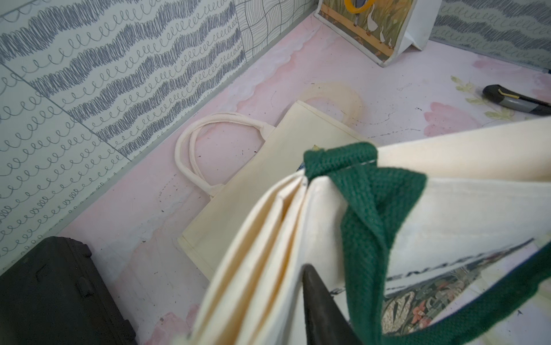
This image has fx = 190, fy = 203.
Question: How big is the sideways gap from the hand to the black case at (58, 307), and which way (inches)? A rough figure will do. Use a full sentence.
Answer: Centering the tool tip on the black case at (58, 307) calls for a sideways translation of 11 inches to the left.

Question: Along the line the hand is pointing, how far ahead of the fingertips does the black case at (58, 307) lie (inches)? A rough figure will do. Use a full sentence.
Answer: Only counting the approach direction, the black case at (58, 307) is forward of the fingertip plane by 4 inches.

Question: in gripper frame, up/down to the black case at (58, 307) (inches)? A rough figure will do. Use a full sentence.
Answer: The gripper's vertical error to the black case at (58, 307), expressed in its own frame, is 7 inches down.

